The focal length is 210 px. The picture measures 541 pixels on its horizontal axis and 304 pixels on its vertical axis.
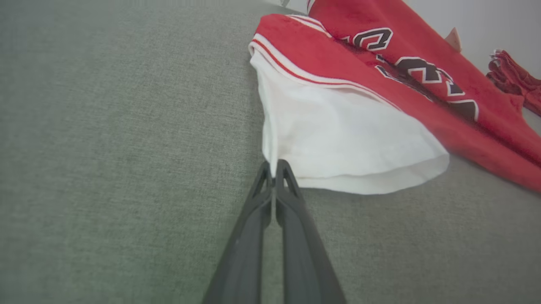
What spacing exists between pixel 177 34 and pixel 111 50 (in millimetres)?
58

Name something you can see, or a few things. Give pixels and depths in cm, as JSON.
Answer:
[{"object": "white sleeve", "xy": [337, 143], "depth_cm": 14.9}]

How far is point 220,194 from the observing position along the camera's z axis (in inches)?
4.67

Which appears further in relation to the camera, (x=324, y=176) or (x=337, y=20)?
(x=337, y=20)

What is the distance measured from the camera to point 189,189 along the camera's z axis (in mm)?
116

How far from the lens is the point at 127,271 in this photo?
92 mm

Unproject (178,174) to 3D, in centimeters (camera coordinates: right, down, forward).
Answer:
(-5.4, 0.8, 11.8)

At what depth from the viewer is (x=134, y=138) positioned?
121 mm

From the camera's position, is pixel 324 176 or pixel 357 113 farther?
pixel 357 113

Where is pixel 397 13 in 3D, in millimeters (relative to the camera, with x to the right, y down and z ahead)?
(143, -168, 223)

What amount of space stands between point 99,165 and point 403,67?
29.1 cm

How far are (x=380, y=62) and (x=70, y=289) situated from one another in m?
0.31

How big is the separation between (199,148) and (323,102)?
0.10 metres

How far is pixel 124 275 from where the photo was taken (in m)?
0.09

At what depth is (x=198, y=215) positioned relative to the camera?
11.1 centimetres

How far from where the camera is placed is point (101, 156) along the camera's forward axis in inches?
4.40

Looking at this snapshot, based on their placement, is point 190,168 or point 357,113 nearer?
point 190,168

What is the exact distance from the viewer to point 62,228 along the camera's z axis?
0.09 meters
